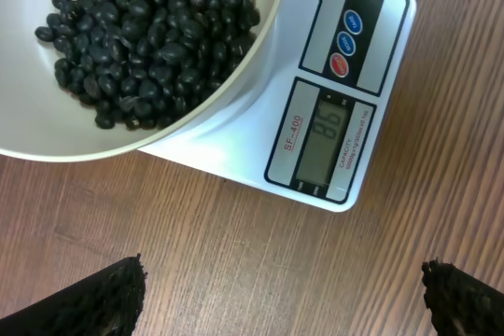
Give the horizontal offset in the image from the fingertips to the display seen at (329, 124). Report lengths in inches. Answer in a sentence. The lateral move that lines the hand up with the display seen at (329, 124) is 0.9 in right.
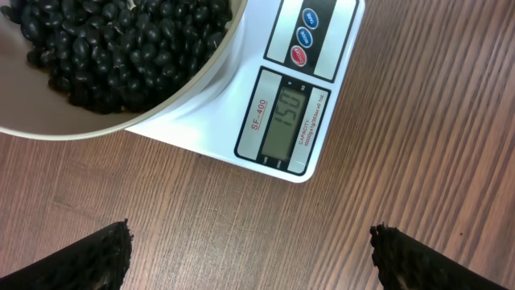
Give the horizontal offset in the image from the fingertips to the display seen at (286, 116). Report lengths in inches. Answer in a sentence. The lateral move that lines the hand up with the display seen at (286, 116) is 0.8 in right.
